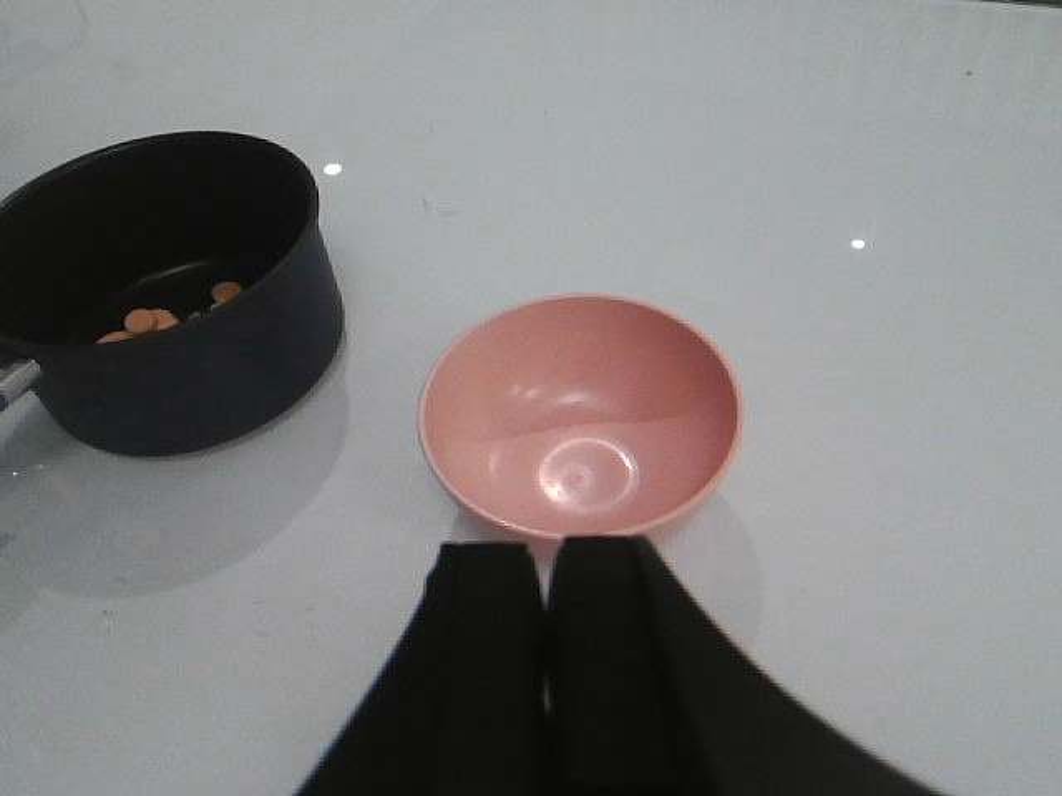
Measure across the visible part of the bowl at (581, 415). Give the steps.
Actual span: about 13.8 cm
Edges: (418, 423), (740, 408)
Span in the image = sqrt((740 - 418)^2 + (423 - 408)^2) = 322 px
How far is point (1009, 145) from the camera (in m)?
0.56
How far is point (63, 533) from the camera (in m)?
0.40
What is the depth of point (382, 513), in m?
0.39
